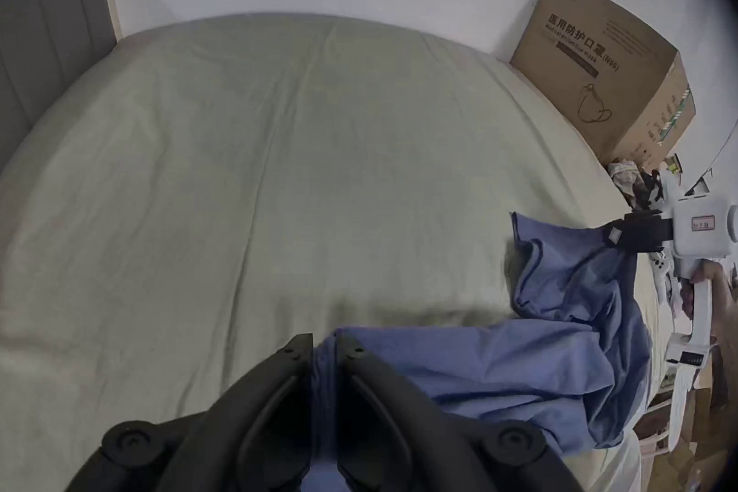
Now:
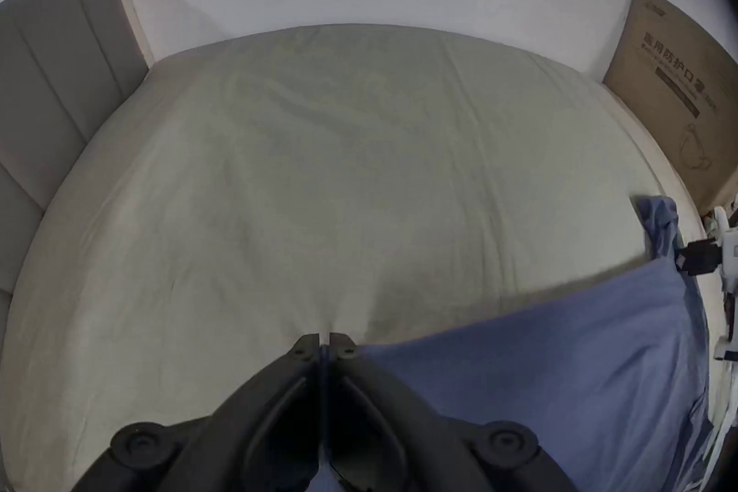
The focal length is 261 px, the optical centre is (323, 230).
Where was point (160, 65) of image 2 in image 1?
[125, 39]
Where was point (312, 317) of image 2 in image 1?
[182, 124]
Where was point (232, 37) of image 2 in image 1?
[182, 21]
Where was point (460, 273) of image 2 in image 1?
[264, 108]
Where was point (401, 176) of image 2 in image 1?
[250, 78]
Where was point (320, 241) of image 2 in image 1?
[196, 101]
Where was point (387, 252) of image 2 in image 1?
[227, 102]
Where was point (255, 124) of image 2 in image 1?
[181, 65]
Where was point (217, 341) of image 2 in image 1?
[135, 139]
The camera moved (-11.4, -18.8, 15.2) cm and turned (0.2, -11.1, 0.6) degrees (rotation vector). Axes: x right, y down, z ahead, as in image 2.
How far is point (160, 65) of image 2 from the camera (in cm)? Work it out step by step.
Same point in image 1: (125, 39)
Lens distortion: too large to triangulate
Depth ≈ 49.7 cm
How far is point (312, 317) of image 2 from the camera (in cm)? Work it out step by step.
Same point in image 1: (182, 124)
Lens distortion: too large to triangulate
Depth ≈ 16.2 cm
